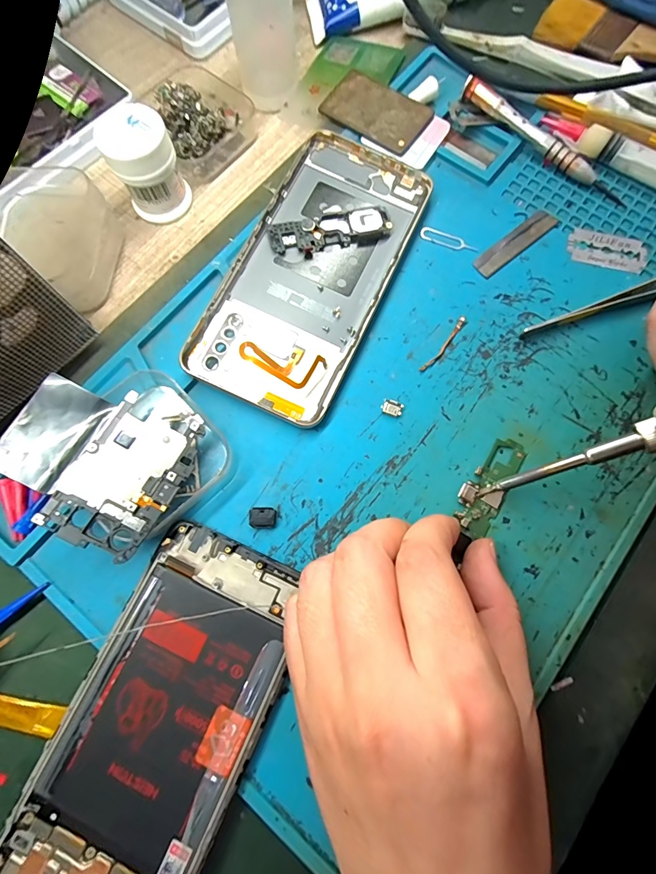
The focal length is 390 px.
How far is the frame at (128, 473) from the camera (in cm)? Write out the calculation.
Edges: (187, 403), (72, 543)
Physical size ≈ 7.8 cm
Size in the image = √((187 - 72)² + (543 - 403)²) = 181 px
Distance from the camera = focal length × physical size / size in the image = 390 × 7.8 / 181 = 16.8 cm
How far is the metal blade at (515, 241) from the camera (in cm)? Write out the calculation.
Edges: (477, 272), (551, 215)
Physical size ≈ 5.2 cm
Size in the image = √((551 - 477)² + (272 - 215)²) = 93 px
Distance from the camera = focal length × physical size / size in the image = 390 × 5.2 / 93 = 21.8 cm
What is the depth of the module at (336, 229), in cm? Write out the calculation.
Edges: (270, 246), (390, 220)
Physical size ≈ 6.7 cm
Size in the image = √((390 - 270)² + (246 - 220)²) = 123 px
Distance from the camera = focal length × physical size / size in the image = 390 × 6.7 / 123 = 21.2 cm
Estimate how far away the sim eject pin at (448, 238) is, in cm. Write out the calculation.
Edges: (420, 232), (476, 250)
Physical size ≈ 3.3 cm
Size in the image = √((476 - 420)² + (250 - 232)²) = 59 px
Distance from the camera = focal length × physical size / size in the image = 390 × 3.3 / 59 = 21.8 cm
